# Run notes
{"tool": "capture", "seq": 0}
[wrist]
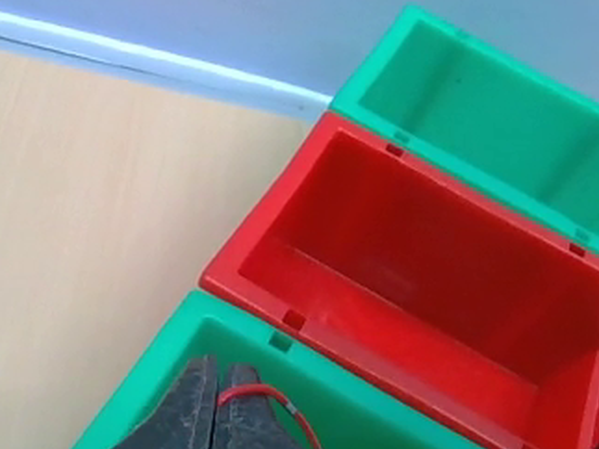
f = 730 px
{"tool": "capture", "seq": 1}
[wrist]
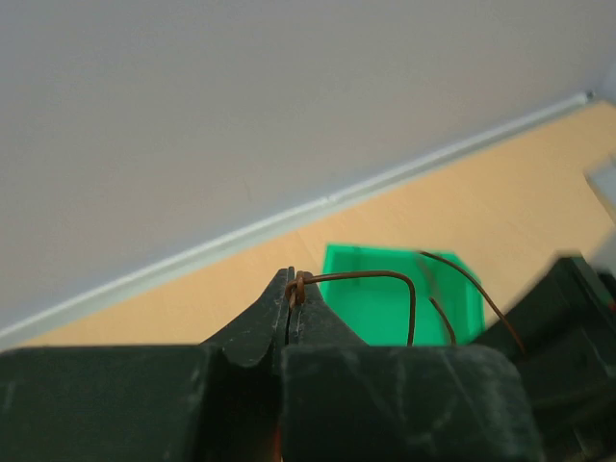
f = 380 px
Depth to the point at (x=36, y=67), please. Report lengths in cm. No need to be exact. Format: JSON {"answer_cm": 31}
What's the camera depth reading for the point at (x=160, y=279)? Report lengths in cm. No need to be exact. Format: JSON {"answer_cm": 52}
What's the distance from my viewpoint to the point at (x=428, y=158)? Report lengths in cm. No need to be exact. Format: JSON {"answer_cm": 61}
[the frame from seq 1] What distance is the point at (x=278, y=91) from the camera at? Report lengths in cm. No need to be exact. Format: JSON {"answer_cm": 42}
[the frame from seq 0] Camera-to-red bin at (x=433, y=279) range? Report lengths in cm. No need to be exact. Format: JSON {"answer_cm": 35}
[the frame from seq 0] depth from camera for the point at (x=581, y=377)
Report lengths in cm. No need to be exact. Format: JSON {"answer_cm": 32}
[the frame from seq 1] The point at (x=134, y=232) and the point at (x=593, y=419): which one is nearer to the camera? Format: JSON {"answer": "point at (x=593, y=419)"}
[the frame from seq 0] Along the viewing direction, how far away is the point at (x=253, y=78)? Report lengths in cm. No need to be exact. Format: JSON {"answer_cm": 46}
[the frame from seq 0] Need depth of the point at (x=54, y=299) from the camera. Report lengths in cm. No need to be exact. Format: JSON {"answer_cm": 31}
